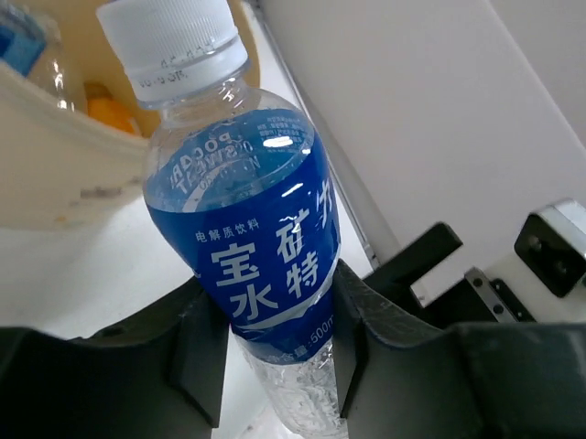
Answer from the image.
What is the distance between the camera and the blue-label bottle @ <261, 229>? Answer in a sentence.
In this image, the depth of the blue-label bottle @ <261, 229> is roughly 3 inches.

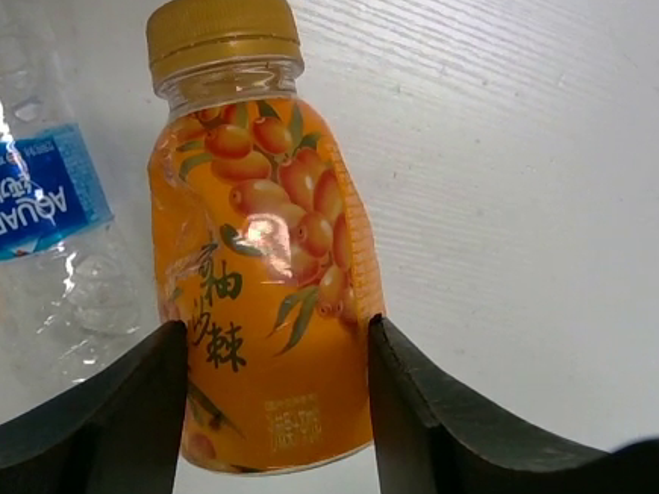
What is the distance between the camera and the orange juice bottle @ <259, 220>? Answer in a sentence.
In this image, the depth of the orange juice bottle @ <259, 220> is roughly 5 inches.

